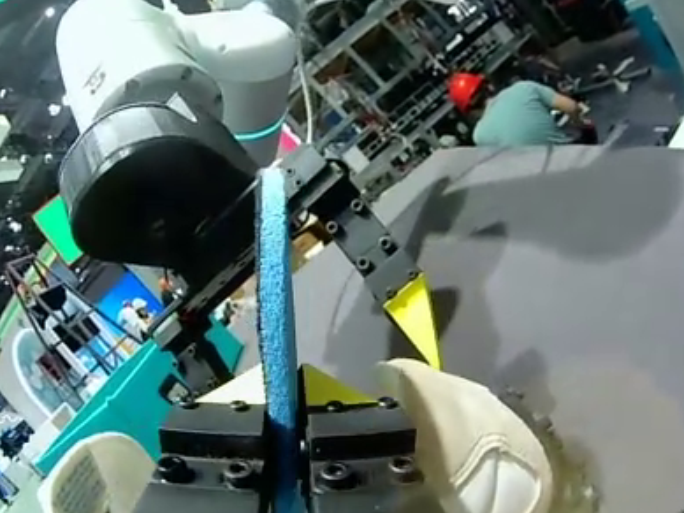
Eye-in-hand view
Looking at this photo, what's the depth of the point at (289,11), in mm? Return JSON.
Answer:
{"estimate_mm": 482}
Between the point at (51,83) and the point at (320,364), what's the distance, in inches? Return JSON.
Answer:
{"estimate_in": 256.0}
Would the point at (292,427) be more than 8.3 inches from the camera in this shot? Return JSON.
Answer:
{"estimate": false}
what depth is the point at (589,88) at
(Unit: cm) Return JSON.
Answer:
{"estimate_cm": 212.6}
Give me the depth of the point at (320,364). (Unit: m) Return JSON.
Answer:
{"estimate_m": 0.436}
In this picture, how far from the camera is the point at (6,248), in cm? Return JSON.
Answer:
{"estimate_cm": 522.0}
